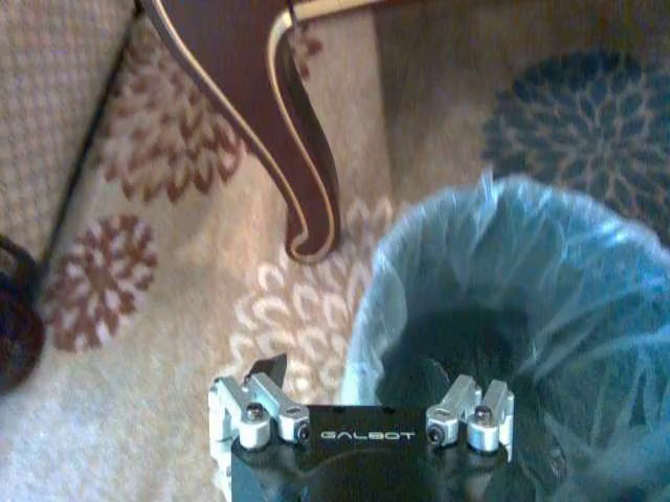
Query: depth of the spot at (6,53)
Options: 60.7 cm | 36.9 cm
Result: 60.7 cm
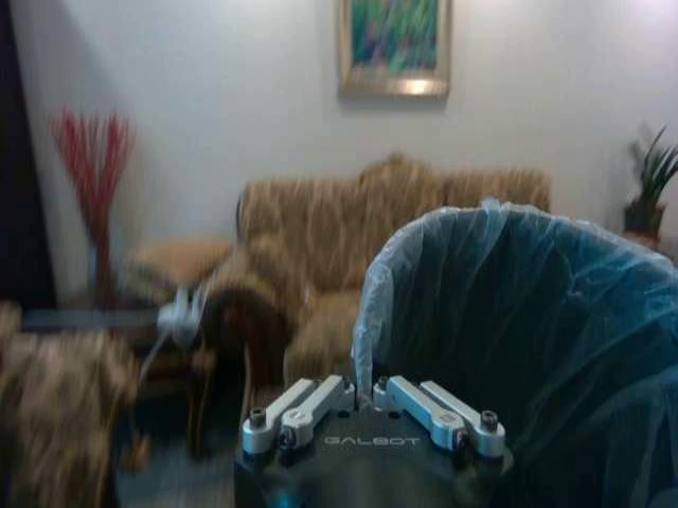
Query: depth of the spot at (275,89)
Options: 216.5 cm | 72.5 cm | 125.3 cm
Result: 216.5 cm
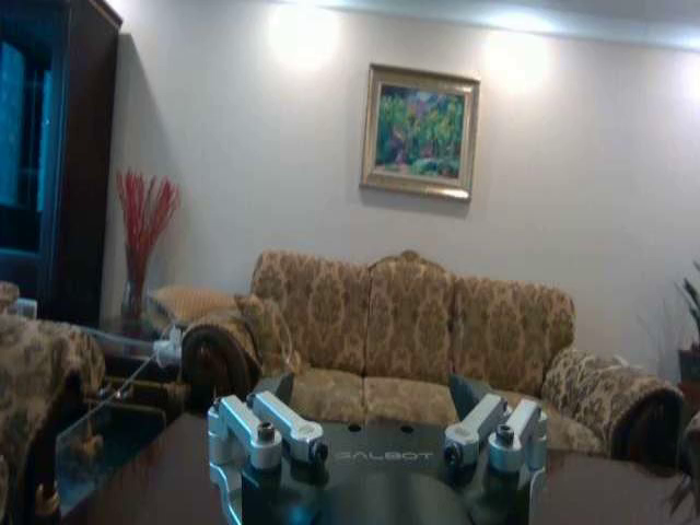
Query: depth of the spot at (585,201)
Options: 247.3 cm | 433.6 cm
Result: 247.3 cm
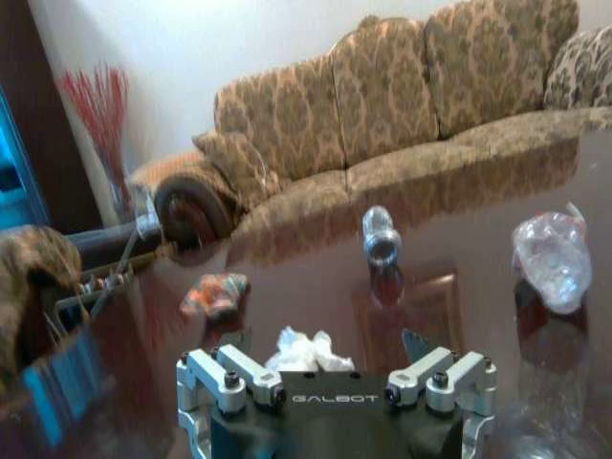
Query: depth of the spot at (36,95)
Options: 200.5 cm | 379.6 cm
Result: 200.5 cm
